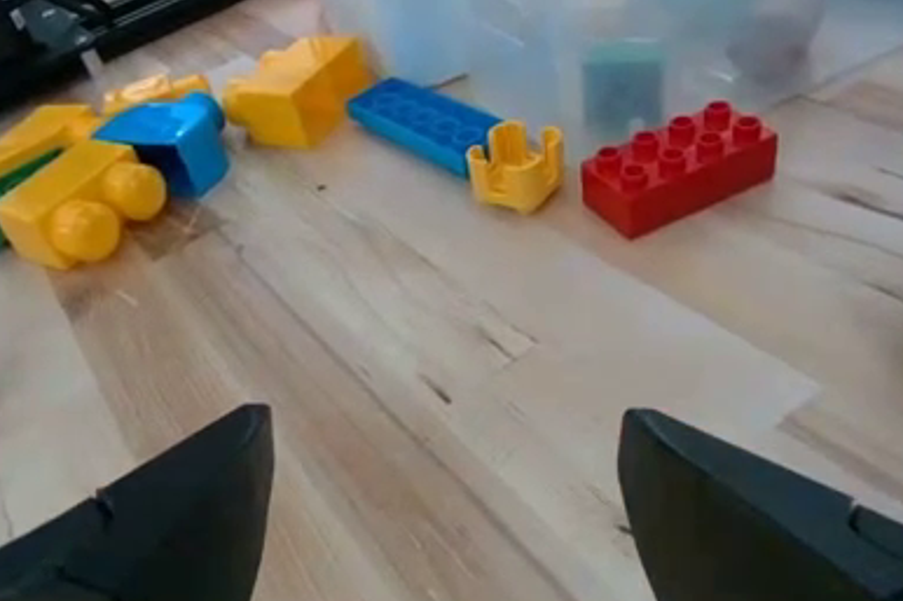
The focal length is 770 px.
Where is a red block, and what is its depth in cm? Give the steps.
Pixel: (686, 164)
Opposite edges: (587, 207), (767, 129)
Size in the image = √((767 - 587)² + (207 - 129)²) = 196 px
True size ≈ 6.9 cm
Depth = focal length · true size / size in the image = 770 · 6.9 / 196 = 27.1 cm
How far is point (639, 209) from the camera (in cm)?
27.4
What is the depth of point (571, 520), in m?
0.20
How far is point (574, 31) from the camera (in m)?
0.27
